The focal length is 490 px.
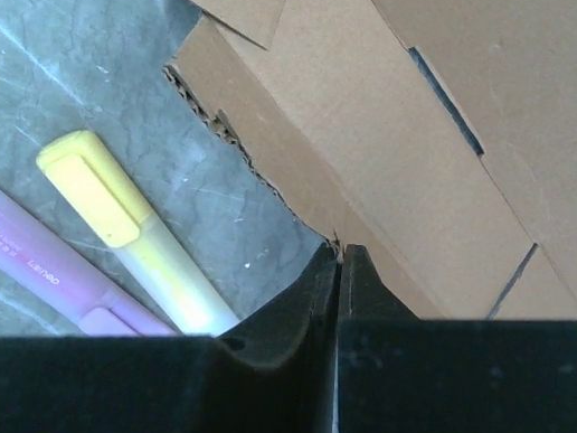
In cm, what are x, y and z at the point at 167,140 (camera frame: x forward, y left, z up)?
(20.5, 4.8, 3.1)

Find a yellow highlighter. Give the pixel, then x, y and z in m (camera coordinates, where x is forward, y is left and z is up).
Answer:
[132,237], at (0.206, 0.061, -0.008)

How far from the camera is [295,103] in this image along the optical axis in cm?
17.7

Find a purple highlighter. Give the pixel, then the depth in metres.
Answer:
[26,259], 0.208 metres

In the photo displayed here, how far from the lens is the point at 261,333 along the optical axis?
0.267ft

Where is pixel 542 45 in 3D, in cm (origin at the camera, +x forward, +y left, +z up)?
(19.0, -10.8, 7.3)

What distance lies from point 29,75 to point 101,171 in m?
0.042

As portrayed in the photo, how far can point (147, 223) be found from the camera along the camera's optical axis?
0.209 m

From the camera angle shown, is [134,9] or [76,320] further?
[76,320]

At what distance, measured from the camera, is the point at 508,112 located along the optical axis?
20.5cm

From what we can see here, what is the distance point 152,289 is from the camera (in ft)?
0.729

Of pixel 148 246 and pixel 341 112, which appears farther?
pixel 148 246

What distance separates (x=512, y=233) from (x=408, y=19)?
11.4 cm

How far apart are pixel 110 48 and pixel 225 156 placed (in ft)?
0.191

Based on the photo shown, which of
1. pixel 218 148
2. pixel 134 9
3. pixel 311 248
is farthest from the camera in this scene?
pixel 311 248

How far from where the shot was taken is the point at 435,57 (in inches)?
7.76

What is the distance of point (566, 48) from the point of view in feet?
0.619

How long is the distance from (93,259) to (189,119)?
0.253 ft

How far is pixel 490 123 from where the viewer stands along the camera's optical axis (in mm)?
208
